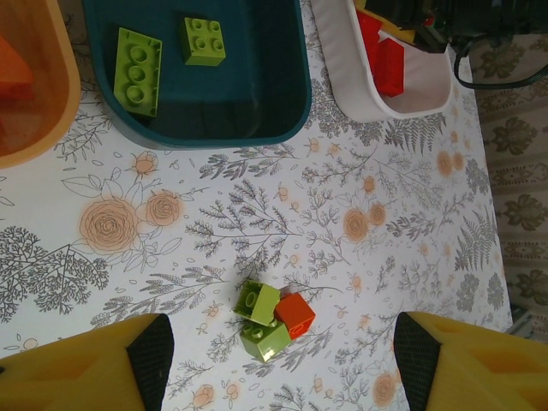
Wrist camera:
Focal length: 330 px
Is the lime green brick @ (200, 34) still farther away than 100 mm along the line the tool tip is pointing?
Yes
Need the left-right offset of the dark teal tub @ (252, 100) wrt the fingertips.
27 mm left
Sideways adjustment for the orange tub @ (35, 123)?
165 mm left
Shift the hand to face the lime green brick @ (200, 34): how much over and up or down?
67 mm left and 80 mm up
Measure how far the dark teal tub @ (252, 100) sits above or below the gripper's centerline in the wrist view.
23 mm up
Could you estimate how far the orange brick @ (292, 310) is from the fingertips of the gripper?
~223 mm
